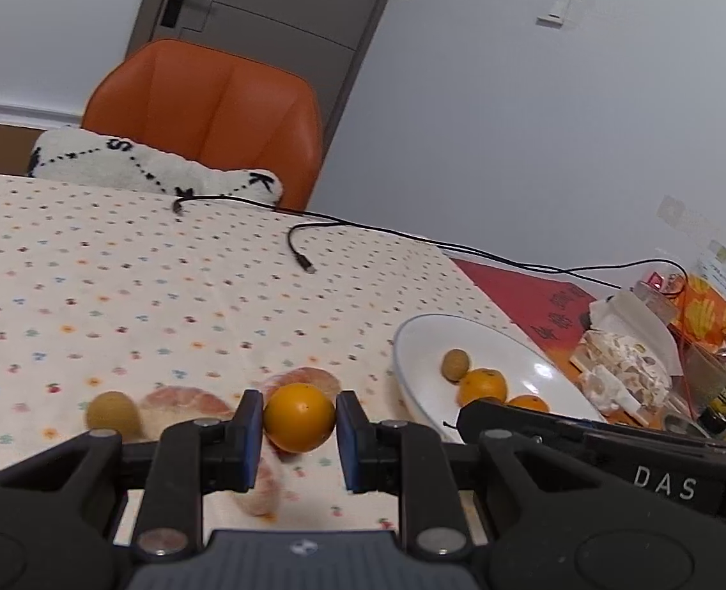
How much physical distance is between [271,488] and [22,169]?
5.211 ft

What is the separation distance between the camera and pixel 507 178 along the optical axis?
1211 mm

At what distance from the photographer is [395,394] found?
0.36 meters

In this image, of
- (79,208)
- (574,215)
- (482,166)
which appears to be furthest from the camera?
(482,166)

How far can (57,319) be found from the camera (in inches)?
10.41

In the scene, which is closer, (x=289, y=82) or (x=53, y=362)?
(x=53, y=362)

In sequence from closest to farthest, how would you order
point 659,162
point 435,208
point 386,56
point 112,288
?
point 112,288 → point 659,162 → point 435,208 → point 386,56

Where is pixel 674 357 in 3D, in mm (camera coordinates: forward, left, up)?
(483, -380, -75)

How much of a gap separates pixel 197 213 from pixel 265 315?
19.1 cm

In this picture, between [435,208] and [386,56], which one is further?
[386,56]

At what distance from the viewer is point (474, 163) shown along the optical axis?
1.30 meters

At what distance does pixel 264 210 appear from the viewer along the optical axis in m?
0.59

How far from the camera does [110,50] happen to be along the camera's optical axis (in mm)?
1297

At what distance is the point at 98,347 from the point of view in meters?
0.26

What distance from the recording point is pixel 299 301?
0.42 metres

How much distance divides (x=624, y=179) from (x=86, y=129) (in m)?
1.13

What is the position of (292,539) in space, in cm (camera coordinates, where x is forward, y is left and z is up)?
(6.0, 0.9, -3.4)

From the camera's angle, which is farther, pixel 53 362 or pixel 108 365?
pixel 108 365

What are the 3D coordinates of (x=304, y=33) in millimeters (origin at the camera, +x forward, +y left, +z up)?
(1603, 198, 991)

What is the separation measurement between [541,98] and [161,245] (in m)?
1.08

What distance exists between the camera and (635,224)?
915mm

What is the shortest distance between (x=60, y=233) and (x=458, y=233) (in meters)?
1.13

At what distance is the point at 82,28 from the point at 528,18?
1410 millimetres
